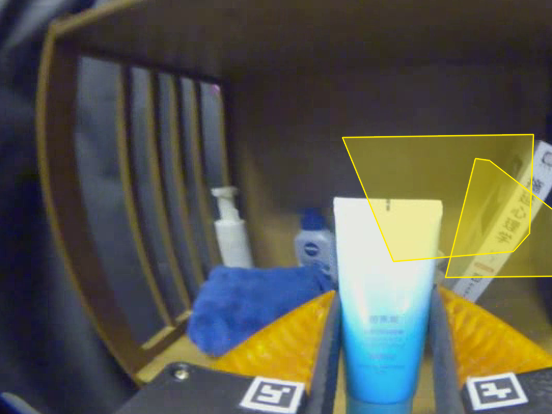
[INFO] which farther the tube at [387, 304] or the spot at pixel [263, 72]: spot at pixel [263, 72]
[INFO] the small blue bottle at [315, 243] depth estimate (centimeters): 47.9
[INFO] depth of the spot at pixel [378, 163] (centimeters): 48.0
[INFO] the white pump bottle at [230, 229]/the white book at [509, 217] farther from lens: white pump bottle
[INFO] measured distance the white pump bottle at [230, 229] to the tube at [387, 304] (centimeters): 38.4
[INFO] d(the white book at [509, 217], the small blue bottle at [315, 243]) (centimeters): 26.7
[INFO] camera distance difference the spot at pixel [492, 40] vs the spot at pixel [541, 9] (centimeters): 11.1
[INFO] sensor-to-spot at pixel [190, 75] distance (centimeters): 42.8
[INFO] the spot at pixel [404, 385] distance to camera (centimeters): 11.9
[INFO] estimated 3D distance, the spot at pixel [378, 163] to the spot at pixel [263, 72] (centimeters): 23.4
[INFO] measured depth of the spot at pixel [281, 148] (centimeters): 52.3
